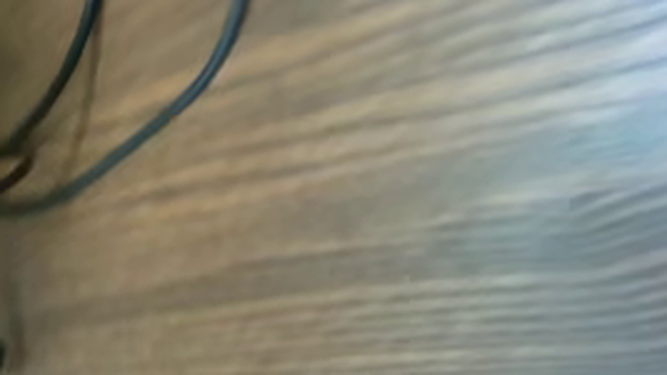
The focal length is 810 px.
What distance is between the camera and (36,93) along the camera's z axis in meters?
0.320

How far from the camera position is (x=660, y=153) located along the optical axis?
22.1cm

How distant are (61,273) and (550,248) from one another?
192mm

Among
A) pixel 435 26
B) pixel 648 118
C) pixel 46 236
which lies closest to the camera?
pixel 648 118

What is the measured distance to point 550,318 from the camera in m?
0.235

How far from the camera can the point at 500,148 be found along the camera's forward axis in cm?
23.8

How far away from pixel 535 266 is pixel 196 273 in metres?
0.117

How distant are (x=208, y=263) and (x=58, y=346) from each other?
0.091 m

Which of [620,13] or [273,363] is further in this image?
[273,363]

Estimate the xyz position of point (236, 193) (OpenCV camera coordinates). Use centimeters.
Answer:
(-3.4, 0.2, 27.9)

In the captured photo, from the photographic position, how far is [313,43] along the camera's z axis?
0.261 meters

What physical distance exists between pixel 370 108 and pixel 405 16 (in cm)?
2.8

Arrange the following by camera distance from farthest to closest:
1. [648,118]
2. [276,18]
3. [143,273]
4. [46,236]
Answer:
[46,236] > [143,273] > [276,18] > [648,118]

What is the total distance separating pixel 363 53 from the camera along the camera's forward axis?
25.4cm

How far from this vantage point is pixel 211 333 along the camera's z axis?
29.0cm

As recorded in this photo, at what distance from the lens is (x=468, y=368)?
0.811 feet

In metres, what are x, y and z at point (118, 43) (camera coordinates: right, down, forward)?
(-0.080, -0.054, 0.298)

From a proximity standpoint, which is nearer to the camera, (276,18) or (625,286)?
(625,286)

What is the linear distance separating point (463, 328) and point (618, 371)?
4.1cm

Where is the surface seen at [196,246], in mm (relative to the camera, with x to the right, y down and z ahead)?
(-50, 21, 289)

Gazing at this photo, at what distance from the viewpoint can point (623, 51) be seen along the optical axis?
22.3 cm

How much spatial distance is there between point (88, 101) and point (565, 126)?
17.3 centimetres

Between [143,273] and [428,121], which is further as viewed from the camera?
[143,273]
